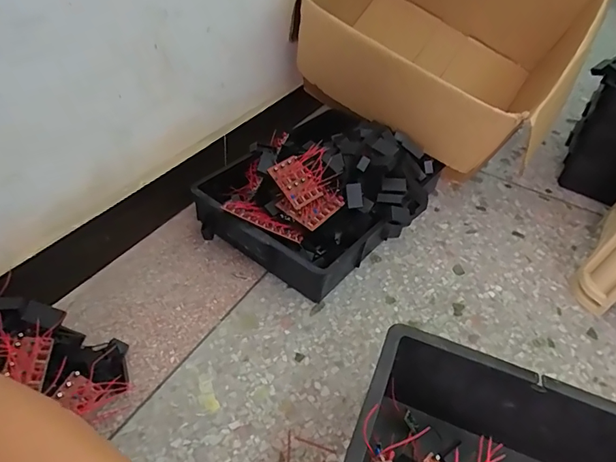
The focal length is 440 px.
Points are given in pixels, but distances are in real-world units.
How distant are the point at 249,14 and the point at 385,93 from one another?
36.3 cm

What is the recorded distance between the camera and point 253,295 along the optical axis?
818 mm

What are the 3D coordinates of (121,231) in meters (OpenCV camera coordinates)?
(-0.352, 0.002, 0.833)

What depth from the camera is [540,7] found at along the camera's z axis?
4.033ft

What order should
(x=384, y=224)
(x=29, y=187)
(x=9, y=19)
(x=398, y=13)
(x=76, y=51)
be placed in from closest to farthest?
(x=9, y=19)
(x=76, y=51)
(x=29, y=187)
(x=384, y=224)
(x=398, y=13)

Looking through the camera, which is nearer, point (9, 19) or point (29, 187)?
point (9, 19)

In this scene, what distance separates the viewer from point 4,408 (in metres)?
0.244

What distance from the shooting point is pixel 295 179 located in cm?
84.1

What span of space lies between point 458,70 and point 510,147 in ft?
0.900

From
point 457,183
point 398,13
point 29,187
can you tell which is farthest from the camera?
point 398,13

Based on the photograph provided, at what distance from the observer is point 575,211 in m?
1.117

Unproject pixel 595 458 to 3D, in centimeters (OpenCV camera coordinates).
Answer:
(35.5, 28.1, 54.6)

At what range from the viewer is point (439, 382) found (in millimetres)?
595

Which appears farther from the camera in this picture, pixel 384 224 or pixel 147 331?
pixel 384 224

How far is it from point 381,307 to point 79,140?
1.934 ft

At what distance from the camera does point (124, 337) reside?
0.725 metres

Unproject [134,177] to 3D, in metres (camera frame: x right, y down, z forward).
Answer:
(-0.317, -0.097, 0.807)

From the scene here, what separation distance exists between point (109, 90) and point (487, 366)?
0.690m

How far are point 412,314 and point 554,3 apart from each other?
99.8 centimetres

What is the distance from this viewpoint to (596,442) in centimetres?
53.9

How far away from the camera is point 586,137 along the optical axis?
1116 millimetres

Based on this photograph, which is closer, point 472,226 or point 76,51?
point 76,51

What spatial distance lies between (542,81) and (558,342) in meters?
0.696
